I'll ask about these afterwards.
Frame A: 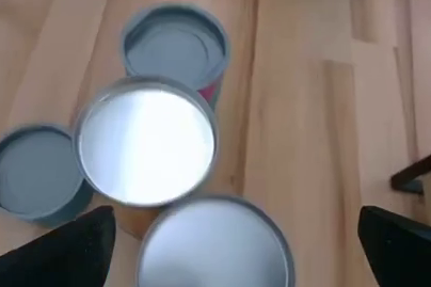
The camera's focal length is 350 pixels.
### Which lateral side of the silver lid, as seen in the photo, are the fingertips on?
right

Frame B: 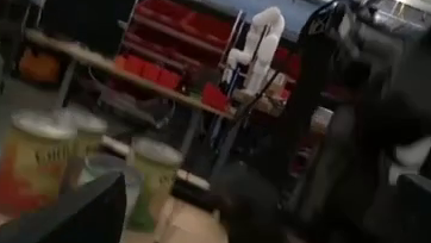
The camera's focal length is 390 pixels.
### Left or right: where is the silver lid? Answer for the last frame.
left

